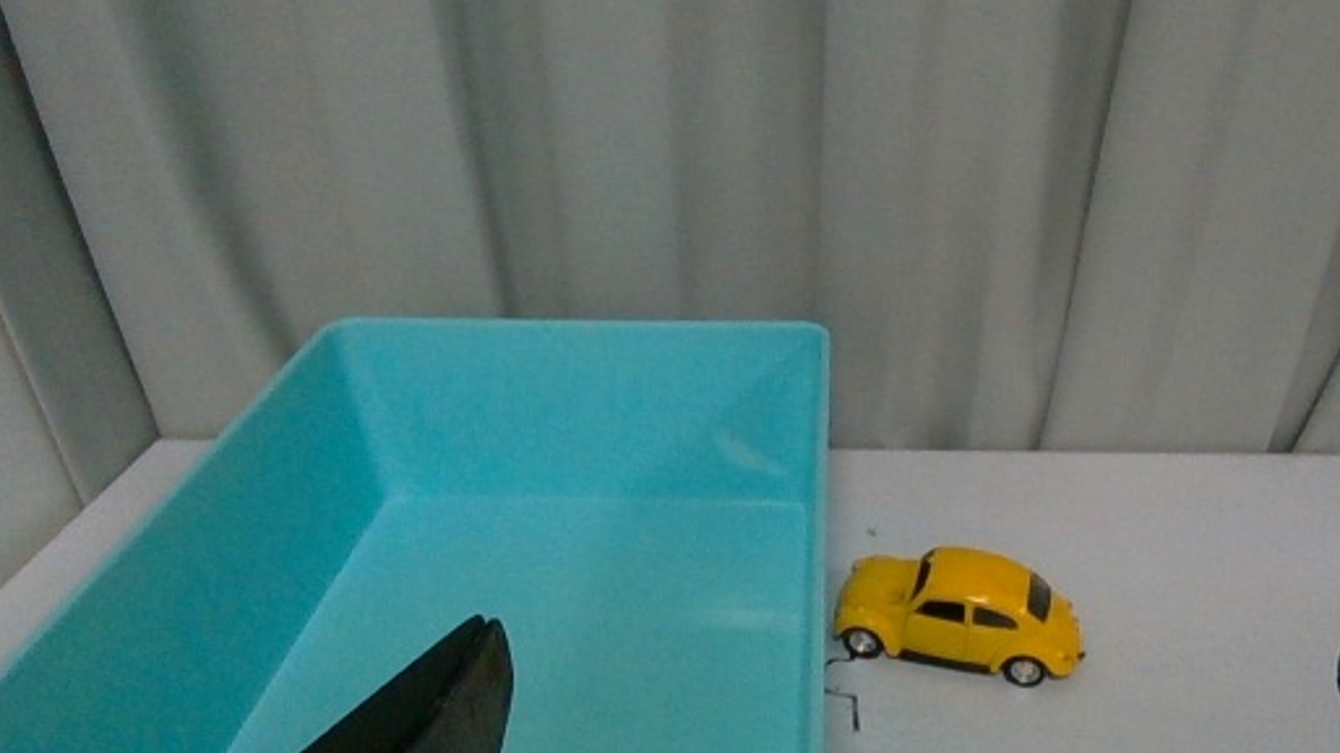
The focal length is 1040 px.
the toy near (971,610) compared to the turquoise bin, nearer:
The toy
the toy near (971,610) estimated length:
10.4 centimeters
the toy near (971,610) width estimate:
5.0 centimeters
